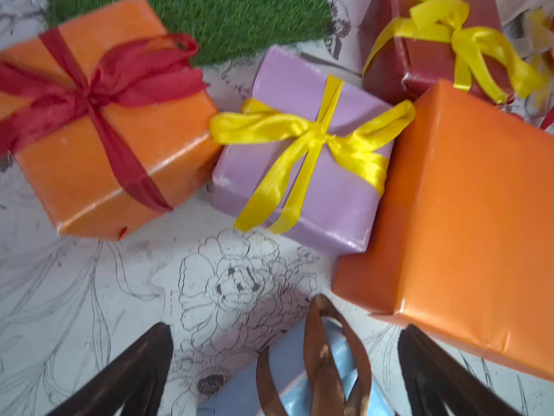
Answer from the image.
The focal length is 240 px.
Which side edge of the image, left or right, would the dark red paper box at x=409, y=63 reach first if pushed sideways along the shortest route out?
right
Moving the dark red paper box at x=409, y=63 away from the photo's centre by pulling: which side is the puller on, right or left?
right
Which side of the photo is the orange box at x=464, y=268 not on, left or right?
left
